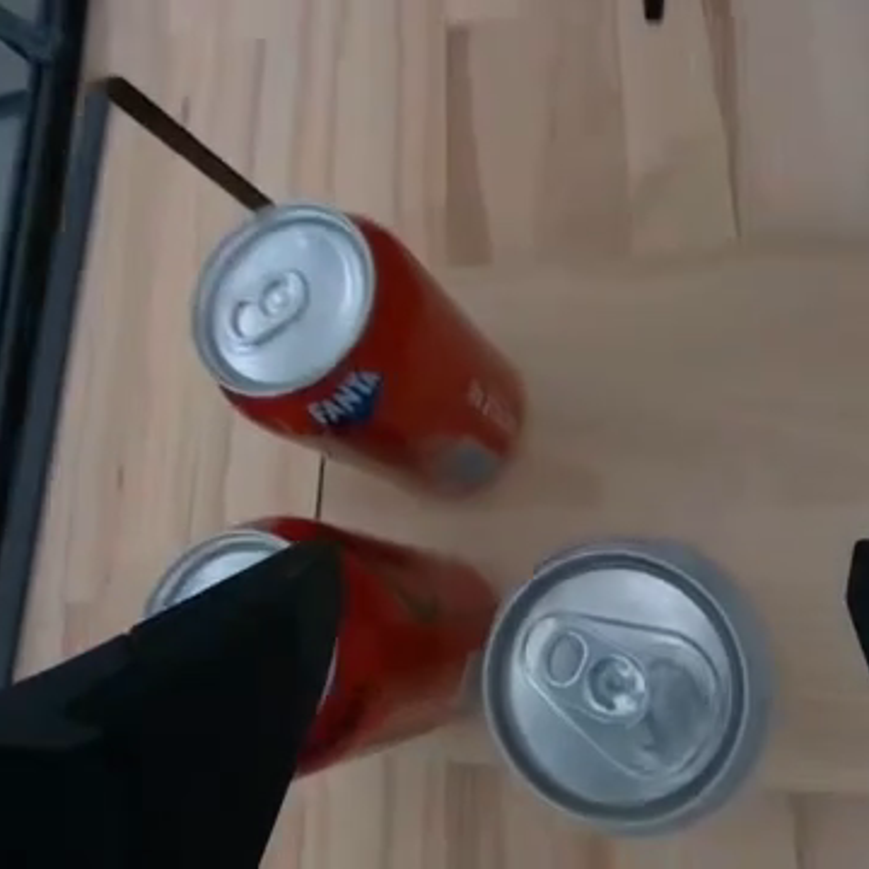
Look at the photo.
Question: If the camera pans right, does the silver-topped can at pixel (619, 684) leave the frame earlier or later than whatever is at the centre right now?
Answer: later

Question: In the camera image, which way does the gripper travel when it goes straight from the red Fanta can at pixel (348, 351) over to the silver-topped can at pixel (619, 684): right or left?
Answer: right

